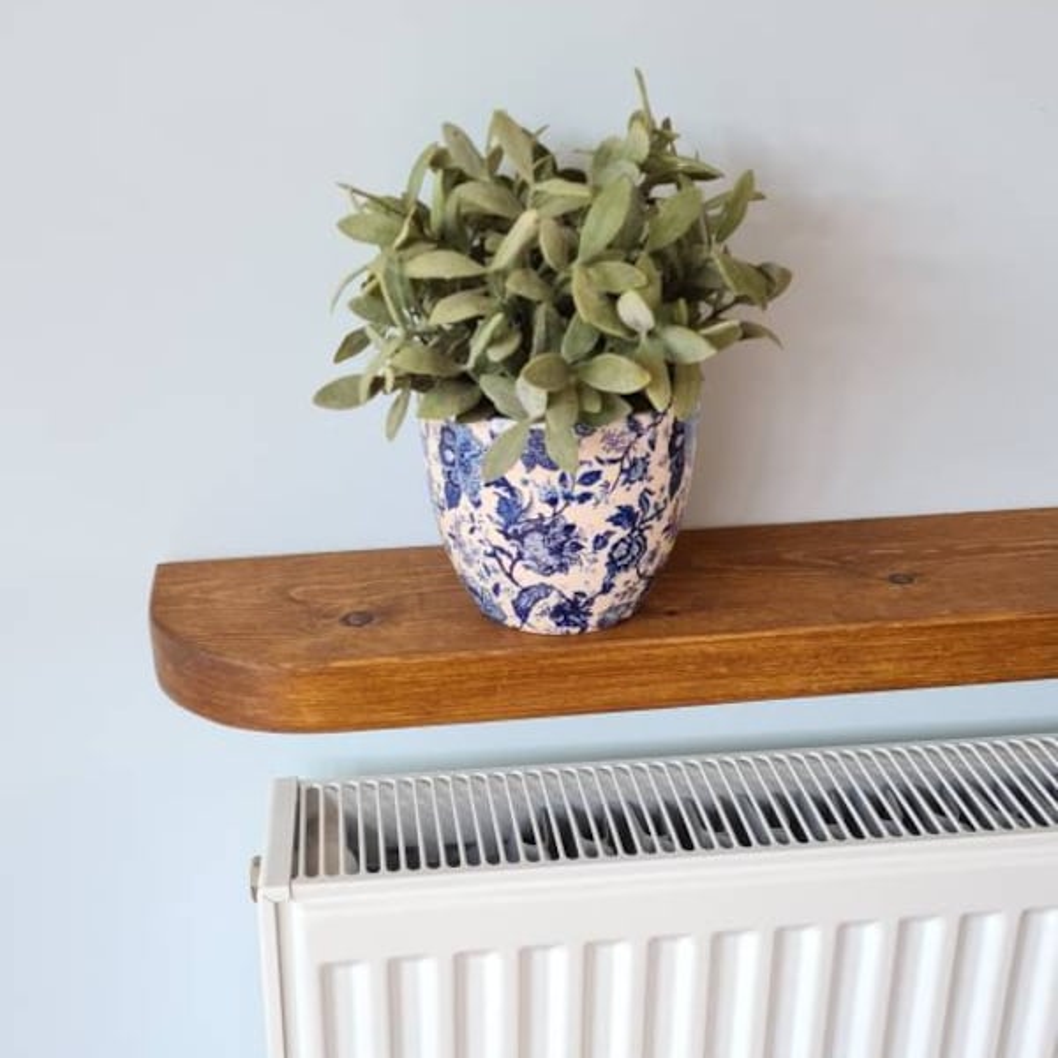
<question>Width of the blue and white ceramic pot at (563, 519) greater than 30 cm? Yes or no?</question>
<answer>No.</answer>
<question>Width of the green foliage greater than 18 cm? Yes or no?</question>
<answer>Yes.</answer>
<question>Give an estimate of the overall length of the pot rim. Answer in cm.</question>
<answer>14.8 cm.</answer>
